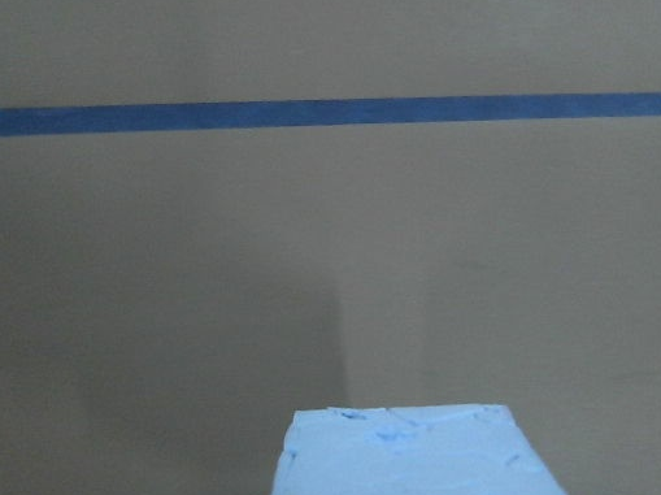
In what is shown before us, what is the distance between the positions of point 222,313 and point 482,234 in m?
0.11

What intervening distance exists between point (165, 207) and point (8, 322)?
0.07 m

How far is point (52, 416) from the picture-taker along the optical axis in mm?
230

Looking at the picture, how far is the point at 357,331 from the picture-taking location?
24.1cm

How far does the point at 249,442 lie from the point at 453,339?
9.1cm

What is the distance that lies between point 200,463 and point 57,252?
0.10 metres

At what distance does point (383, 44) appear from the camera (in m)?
0.25

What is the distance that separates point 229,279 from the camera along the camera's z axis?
23.7 cm

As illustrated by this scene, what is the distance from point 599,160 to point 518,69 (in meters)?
0.05

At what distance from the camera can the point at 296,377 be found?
238 mm

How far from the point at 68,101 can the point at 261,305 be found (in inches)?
4.14

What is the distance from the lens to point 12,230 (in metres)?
0.23

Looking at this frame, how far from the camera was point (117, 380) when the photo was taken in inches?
9.15

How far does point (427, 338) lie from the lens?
243mm

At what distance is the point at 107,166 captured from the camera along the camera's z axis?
23.4 cm

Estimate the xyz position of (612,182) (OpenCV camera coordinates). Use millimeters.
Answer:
(120, -28, 252)

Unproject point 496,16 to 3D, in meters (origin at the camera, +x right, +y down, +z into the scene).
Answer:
(0.069, -0.096, 0.250)

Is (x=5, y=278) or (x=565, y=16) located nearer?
(x=5, y=278)

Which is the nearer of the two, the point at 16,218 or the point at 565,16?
the point at 16,218

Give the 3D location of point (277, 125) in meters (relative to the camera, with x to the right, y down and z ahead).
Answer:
(-0.021, -0.048, 0.241)
